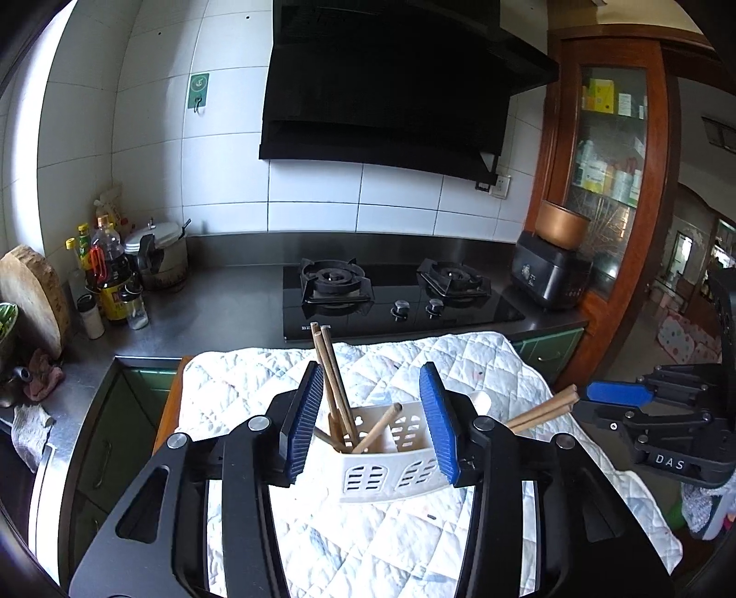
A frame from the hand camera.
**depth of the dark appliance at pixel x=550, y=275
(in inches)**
33.5

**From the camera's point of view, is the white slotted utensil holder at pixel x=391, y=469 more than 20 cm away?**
Yes.

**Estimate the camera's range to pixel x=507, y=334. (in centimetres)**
74.8

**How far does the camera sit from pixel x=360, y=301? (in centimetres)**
80.5

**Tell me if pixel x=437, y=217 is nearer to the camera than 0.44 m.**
No.

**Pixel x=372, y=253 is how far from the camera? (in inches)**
42.0

